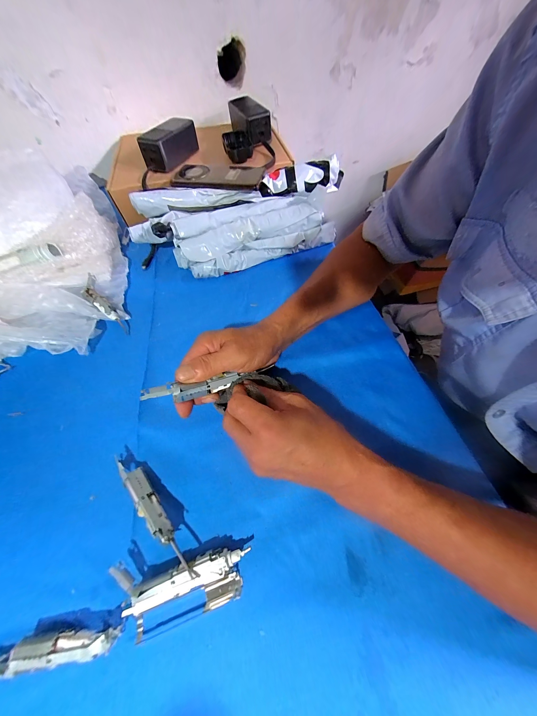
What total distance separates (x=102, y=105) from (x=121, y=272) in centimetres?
41.2

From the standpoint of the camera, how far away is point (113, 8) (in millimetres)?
347

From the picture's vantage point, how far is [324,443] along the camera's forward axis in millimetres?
194

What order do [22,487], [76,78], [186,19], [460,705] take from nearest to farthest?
[460,705] → [22,487] → [186,19] → [76,78]

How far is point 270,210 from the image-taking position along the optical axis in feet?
1.320

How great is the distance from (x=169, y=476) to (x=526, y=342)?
390 millimetres

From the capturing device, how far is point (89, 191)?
0.506 metres

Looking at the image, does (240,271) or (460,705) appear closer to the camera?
(460,705)

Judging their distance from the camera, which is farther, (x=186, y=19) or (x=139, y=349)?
(x=186, y=19)

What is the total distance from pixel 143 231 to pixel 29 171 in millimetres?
294

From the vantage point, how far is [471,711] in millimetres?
168

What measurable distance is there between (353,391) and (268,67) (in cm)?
73.7

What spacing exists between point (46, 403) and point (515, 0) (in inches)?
48.26

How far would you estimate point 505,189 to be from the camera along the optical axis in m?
0.197

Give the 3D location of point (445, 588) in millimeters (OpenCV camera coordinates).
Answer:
(153, 199, 198)

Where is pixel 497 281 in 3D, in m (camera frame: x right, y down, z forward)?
(0.219, -0.073, 0.220)

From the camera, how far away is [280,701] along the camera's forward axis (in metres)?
0.176

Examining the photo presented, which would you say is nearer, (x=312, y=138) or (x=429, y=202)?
(x=429, y=202)

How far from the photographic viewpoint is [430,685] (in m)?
0.175

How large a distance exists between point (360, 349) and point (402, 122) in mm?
778

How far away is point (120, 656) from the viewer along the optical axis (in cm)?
19.2

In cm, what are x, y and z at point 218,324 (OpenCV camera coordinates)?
(-7.9, -5.3, 35.9)

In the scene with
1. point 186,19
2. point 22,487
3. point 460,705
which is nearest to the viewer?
point 460,705
